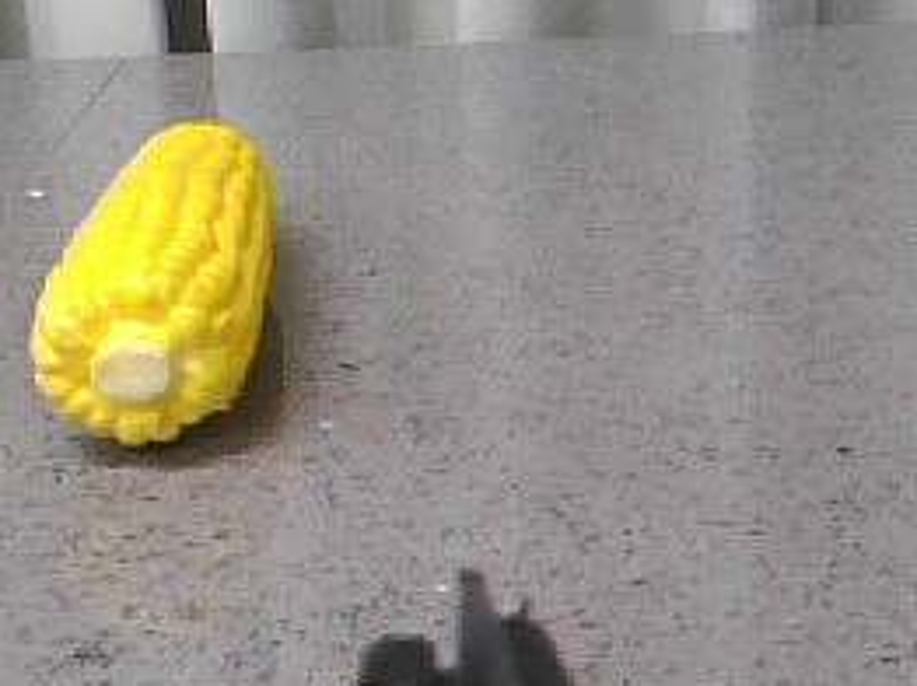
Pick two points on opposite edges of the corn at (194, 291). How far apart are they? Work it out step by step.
Physical span ≈ 5.0 cm
Endpoints: (65, 248), (268, 316)
Apparent span = √((268 - 65)² + (316 - 248)²) = 214 px
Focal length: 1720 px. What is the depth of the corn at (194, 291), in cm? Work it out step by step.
Depth = focal length · physical span / apparent span = 1720 · 5.0 / 214 = 40.2 cm
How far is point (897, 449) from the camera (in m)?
0.377
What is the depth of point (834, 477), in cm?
36.7
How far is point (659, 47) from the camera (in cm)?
75.2
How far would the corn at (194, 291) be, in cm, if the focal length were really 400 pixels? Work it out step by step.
Depth = focal length · physical span / apparent span = 400 · 5.0 / 214 = 9.3 cm
